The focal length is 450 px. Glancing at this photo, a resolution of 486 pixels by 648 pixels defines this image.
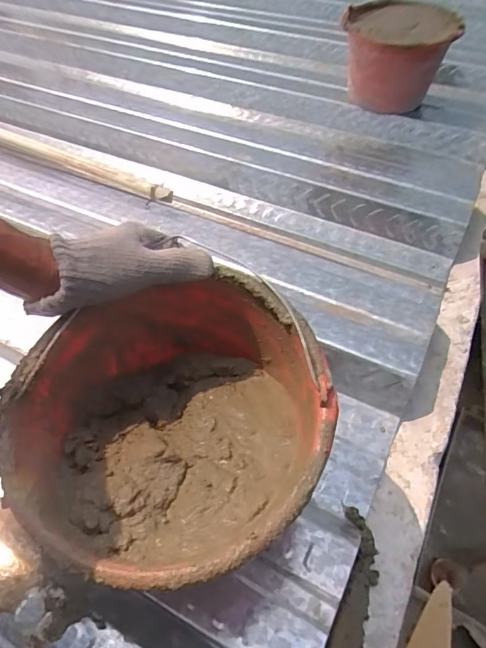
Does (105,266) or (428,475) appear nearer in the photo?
(105,266)

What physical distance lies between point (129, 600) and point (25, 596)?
0.344 ft

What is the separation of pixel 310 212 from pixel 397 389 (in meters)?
0.39

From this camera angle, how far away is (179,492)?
0.35m

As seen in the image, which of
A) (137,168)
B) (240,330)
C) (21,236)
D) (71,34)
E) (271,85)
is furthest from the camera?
(71,34)

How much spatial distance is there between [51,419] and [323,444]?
0.23 m

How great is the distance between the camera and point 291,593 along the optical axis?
403 mm

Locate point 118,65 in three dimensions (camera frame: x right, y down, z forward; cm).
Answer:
(-33.2, -68.9, 120.1)

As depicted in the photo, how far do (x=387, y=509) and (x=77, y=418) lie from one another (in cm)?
33.7

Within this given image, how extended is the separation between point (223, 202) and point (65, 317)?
0.54 meters

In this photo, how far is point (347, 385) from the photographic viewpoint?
567mm

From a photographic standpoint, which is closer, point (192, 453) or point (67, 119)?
point (192, 453)

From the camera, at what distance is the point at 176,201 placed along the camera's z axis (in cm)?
84.7

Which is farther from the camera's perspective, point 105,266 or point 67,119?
point 67,119

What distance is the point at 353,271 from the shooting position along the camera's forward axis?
71.3 cm

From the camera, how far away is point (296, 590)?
0.40 meters

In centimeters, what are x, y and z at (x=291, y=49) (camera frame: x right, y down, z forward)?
(13.3, -75.3, 123.9)

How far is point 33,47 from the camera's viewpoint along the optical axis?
1.22 meters

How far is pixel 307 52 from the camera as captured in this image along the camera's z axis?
125.8 cm

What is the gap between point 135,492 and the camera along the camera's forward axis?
0.34 meters

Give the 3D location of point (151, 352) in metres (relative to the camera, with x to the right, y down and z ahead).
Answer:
(-0.093, 0.028, 0.460)

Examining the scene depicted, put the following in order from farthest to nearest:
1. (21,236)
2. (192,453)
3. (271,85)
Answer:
1. (271,85)
2. (192,453)
3. (21,236)

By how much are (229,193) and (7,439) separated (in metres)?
0.64
